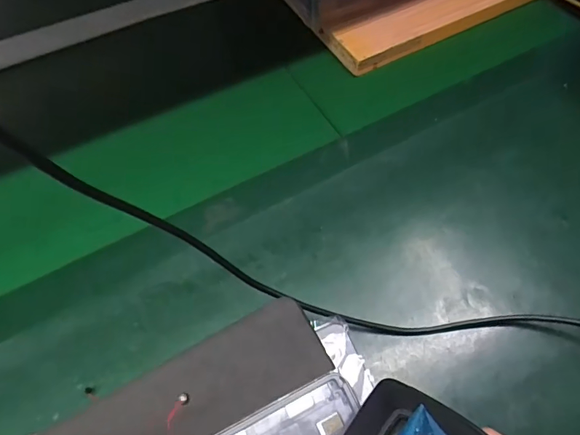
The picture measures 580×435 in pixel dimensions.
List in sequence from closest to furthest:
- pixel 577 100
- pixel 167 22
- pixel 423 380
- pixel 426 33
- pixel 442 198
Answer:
pixel 423 380 → pixel 442 198 → pixel 577 100 → pixel 426 33 → pixel 167 22

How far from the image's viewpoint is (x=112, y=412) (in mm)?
223

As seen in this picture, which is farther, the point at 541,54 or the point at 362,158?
the point at 541,54

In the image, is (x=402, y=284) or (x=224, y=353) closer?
(x=224, y=353)

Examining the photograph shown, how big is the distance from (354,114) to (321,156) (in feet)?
0.242

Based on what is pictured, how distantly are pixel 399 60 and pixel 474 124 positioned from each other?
12.0 centimetres

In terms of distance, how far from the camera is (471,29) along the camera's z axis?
49.5 cm

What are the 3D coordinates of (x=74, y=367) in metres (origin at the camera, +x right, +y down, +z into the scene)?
(-0.160, 0.112, 0.324)

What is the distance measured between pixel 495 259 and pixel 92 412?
0.321 metres

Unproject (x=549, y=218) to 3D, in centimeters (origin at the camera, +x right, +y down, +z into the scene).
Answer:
(23.9, 0.1, 37.3)

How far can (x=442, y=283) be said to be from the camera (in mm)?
347

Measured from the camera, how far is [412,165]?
0.404m

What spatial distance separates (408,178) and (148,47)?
397mm

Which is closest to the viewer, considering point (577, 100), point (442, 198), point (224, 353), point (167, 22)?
point (224, 353)

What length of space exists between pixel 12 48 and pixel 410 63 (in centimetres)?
48.2

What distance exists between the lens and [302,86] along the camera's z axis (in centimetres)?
47.3

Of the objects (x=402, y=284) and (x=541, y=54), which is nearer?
(x=402, y=284)

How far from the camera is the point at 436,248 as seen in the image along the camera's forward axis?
1.184 feet

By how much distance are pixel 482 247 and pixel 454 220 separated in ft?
0.111

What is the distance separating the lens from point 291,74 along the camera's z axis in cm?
48.2

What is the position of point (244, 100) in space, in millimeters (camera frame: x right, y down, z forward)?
(-51, -135, 477)

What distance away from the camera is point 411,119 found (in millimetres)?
432

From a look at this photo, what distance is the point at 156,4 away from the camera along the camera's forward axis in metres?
0.548
